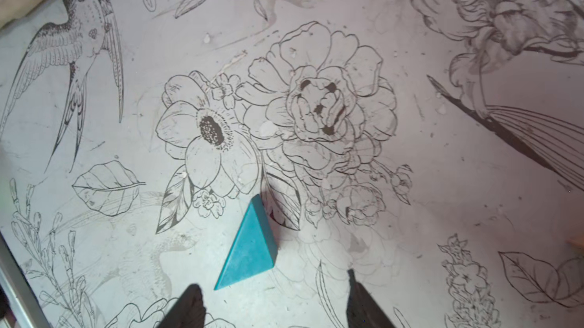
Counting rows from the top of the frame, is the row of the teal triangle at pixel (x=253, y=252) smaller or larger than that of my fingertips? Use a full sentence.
The row number is smaller for the teal triangle at pixel (x=253, y=252).
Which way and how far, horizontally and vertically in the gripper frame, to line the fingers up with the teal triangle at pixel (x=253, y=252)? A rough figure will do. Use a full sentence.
To line the gripper up with the teal triangle at pixel (x=253, y=252) in its own frame, it should move 14 mm left and 36 mm down.
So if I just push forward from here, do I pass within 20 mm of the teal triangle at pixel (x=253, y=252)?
nope
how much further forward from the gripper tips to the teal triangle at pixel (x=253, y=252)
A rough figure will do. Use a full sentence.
Along the gripper's pointing direction, the teal triangle at pixel (x=253, y=252) lies ahead of the fingertips by 55 mm.
